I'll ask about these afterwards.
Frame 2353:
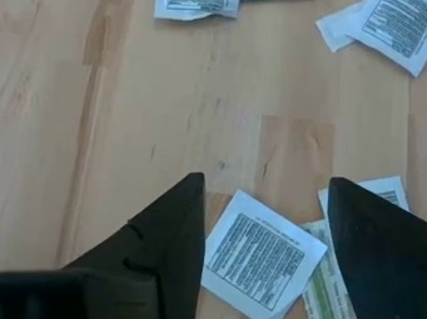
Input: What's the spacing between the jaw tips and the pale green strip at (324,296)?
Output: 13.3 centimeters
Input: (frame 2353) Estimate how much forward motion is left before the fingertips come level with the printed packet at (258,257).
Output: 8.2 centimeters
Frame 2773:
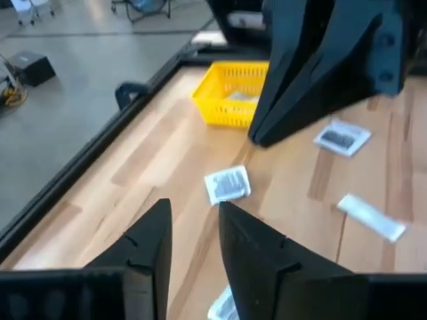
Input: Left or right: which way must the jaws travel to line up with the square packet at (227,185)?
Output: right
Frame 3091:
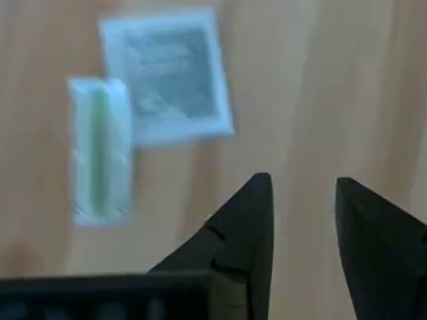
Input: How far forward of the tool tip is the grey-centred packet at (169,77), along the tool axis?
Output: 8.2 centimeters
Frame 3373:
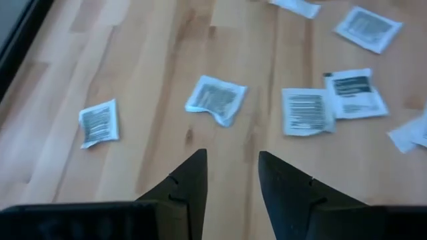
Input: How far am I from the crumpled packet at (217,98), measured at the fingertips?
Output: 14.6 centimeters
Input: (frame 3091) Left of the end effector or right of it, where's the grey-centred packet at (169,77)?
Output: left
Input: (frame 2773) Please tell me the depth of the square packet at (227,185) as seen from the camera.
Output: 37.3 centimeters
